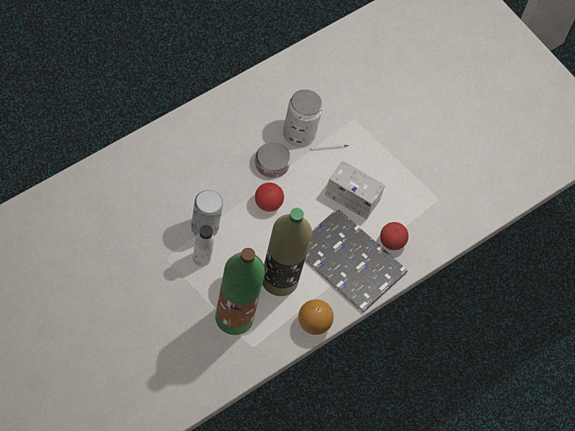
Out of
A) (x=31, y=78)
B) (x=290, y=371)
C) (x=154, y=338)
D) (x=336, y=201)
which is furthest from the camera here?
(x=31, y=78)

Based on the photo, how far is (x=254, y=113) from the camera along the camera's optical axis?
3.86 metres

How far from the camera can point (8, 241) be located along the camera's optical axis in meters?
3.60

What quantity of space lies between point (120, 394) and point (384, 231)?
73.3cm

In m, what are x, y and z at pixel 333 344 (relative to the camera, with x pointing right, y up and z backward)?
(0.130, -0.366, -4.447)

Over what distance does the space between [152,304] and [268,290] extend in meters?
0.27

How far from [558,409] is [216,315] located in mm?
1322

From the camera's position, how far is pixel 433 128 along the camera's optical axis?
3906 mm

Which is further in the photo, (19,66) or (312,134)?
(19,66)

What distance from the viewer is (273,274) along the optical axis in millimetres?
3546

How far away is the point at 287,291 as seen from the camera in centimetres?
360.7

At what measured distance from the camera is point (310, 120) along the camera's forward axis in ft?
12.22

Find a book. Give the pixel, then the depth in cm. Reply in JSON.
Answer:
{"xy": [352, 260], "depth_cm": 367.7}

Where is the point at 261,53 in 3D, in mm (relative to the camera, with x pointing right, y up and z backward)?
(-82, 508, -4913)

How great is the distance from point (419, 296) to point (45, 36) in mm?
1409

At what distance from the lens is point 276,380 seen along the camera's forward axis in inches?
172.06

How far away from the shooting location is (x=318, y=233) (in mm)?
3701

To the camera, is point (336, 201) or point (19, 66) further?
point (19, 66)
